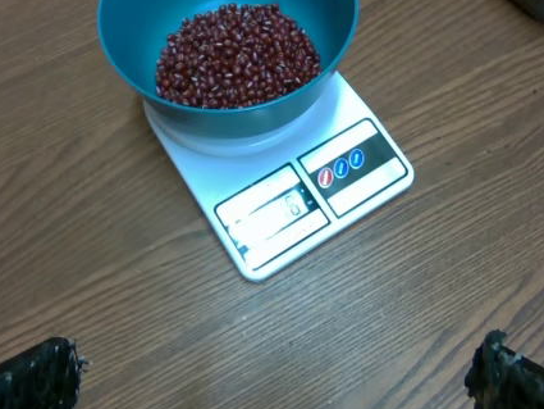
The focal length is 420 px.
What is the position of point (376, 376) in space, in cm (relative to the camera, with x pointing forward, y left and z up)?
(27.7, -7.1, -11.6)

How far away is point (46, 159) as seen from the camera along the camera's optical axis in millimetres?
348

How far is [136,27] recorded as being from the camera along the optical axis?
299 mm

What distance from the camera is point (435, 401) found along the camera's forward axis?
269 millimetres

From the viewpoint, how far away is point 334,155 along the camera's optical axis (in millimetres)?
317

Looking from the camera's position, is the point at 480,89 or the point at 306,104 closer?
the point at 306,104

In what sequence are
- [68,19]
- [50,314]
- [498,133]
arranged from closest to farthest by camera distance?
1. [50,314]
2. [498,133]
3. [68,19]

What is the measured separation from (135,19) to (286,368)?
0.264m

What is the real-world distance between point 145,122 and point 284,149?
5.03 inches

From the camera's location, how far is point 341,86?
13.22 inches

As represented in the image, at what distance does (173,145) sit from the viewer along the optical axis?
1.053 feet

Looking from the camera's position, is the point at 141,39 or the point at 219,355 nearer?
the point at 219,355

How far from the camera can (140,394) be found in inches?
10.95

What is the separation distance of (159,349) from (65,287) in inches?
3.37

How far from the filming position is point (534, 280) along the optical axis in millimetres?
296

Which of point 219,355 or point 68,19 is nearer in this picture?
point 219,355

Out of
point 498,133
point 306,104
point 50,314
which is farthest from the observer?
point 498,133

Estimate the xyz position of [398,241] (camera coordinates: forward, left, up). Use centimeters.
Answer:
(31.1, -9.6, -2.8)

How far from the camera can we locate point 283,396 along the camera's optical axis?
27.4 centimetres

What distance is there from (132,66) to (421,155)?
0.229 m

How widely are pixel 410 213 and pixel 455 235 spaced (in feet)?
0.121

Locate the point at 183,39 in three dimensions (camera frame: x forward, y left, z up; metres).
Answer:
(0.328, 0.069, 0.129)

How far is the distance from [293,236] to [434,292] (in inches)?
4.32
